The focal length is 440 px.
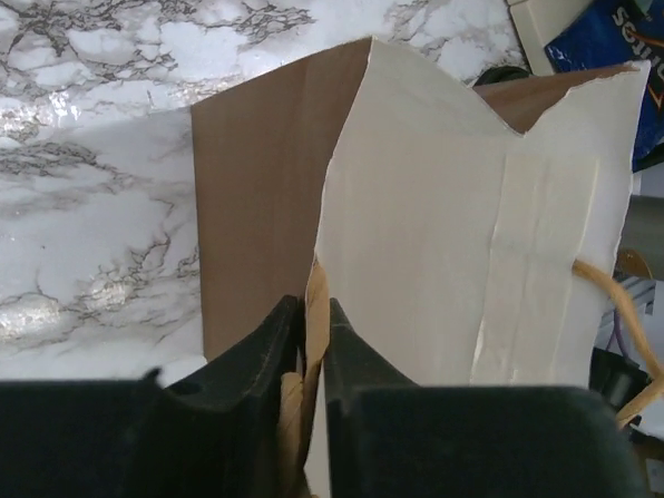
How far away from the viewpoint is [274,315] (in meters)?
0.12

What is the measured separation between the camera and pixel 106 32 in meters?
0.29

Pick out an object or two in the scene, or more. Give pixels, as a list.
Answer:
- brown paper bag [259,202]

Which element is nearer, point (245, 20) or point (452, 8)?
point (245, 20)

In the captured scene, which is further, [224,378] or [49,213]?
[49,213]

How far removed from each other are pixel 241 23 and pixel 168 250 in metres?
0.18

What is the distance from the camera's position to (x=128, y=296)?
1.108ft

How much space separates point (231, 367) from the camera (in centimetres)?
8.5

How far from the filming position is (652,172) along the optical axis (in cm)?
65.9

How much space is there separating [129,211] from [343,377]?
0.29 metres

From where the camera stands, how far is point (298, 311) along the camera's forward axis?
0.440ft

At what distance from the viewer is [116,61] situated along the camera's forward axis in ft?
0.98

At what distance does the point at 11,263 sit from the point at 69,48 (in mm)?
150

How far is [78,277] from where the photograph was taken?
0.32m

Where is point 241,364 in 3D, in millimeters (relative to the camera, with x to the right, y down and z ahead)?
(-18, 23, 87)

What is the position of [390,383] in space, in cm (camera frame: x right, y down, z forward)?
(1.1, 2.4, 7.9)

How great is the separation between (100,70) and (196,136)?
75mm
